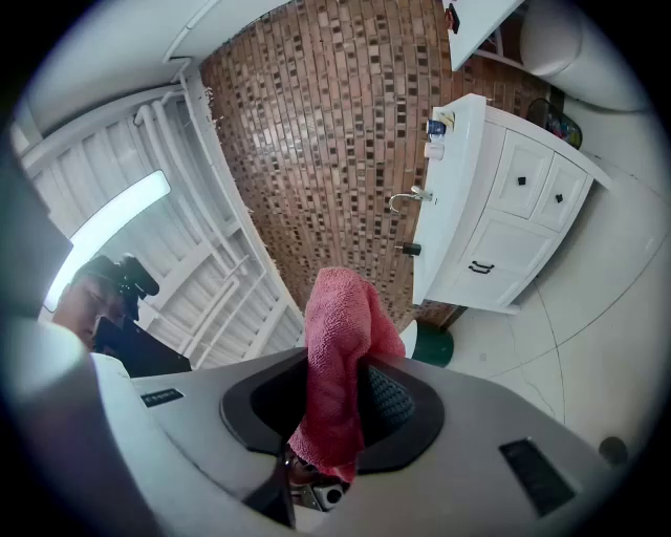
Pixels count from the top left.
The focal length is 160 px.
Find the distance between the cloth at (339,346) and the camera. Use meters.
Answer:
0.1 m
Given the spot at (290,303) and the spot at (207,178), return the one closer to the camera.
Answer:
the spot at (207,178)
Is the spot at (241,219) nearer than 0.9 m to the camera or not? Reply YES or NO.
Answer:
NO
how far apart the spot at (309,138) and the cloth at (339,346)
Use meters.
Answer:
1.3 m
